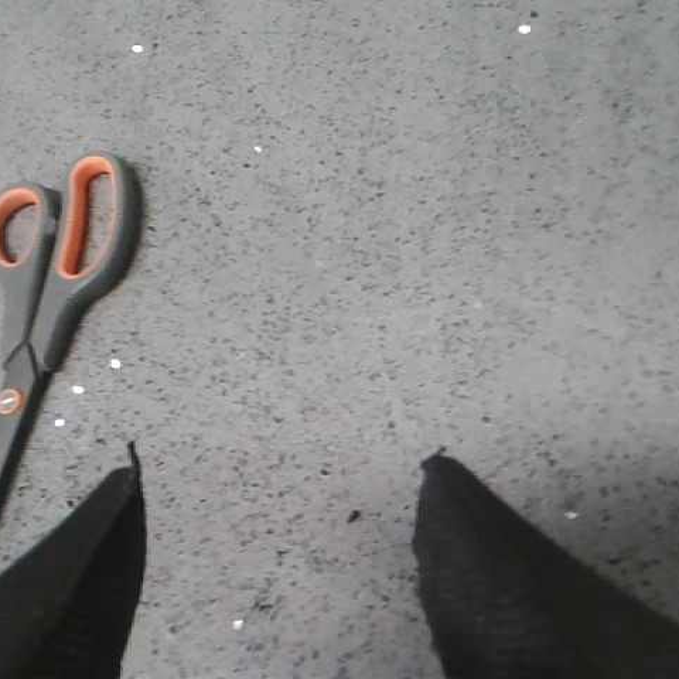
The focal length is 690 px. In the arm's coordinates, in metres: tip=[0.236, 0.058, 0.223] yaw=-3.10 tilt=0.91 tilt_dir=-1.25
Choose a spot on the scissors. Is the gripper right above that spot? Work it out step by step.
Scissors: pixel (50, 286)
Where the gripper would land: (417, 594)
Error right in the picture ≈ -0.135 m
Error up in the picture ≈ 0.129 m
Picture right, in the arm's axes = (cos(yaw), sin(yaw)) = (cos(-3.10), sin(-3.10)) = (-0.999, -0.042)
Picture up, in the arm's axes = (-sin(yaw), cos(yaw)) = (0.042, -0.999)
Move = error right · picture right + error up · picture up = -0.135 · (-0.999, -0.042) + 0.129 · (0.042, -0.999) = (0.140, -0.123) m
Target = tip + move = (0.236, 0.058) + (0.140, -0.123) = (0.376, -0.065) m
Length of the move = √(0.140² + (-0.123)²) = 0.186 m
Lined up (within 0.02 m)? 0.186 ≥ 0.02, so no
